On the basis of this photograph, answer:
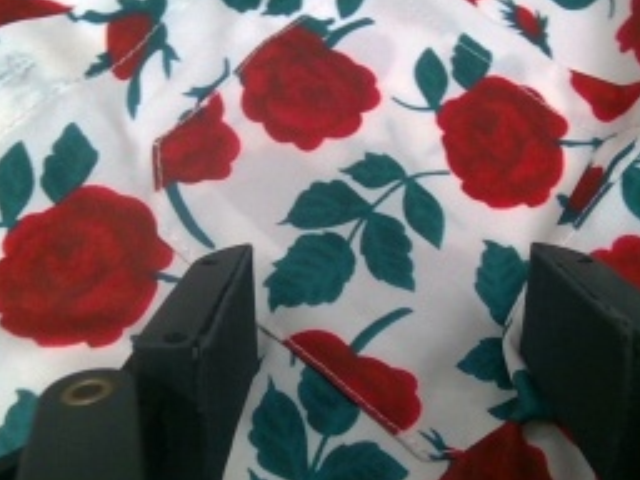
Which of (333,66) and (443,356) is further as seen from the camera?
(333,66)

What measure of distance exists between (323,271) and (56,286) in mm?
66

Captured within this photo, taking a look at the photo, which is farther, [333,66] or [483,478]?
[333,66]

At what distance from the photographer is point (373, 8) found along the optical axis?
15.9 cm

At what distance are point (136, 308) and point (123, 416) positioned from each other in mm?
79

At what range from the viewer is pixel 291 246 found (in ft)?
0.459

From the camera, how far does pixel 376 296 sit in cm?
13.6

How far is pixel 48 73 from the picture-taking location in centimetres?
14.9

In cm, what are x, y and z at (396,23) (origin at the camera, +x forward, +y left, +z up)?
(15.9, -2.2, 6.3)

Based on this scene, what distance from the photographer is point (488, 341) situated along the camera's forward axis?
4.92 inches

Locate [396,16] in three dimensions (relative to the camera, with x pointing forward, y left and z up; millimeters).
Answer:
(159, -22, 65)

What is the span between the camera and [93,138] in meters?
0.145

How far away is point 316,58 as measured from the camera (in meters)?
0.156

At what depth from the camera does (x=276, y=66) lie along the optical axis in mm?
155

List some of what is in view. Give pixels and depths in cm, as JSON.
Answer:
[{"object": "stitched chest pocket", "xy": [351, 198], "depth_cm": 14.4}]

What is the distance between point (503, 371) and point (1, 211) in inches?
5.09

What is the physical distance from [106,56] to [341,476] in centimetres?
12.6
